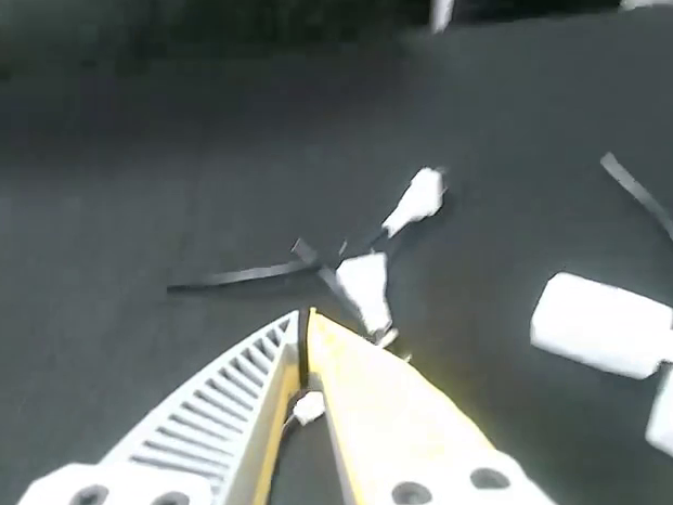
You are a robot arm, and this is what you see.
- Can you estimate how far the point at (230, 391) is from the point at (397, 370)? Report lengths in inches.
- roughly 1.3 in
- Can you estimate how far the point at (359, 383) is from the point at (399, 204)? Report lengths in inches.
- roughly 8.4 in
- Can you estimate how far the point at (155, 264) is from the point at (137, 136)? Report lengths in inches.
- roughly 5.1 in
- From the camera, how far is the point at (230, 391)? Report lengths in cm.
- roughly 9.5 cm
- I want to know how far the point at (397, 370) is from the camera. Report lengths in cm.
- roughly 10.1 cm
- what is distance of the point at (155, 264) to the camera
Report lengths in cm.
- roughly 28.4 cm
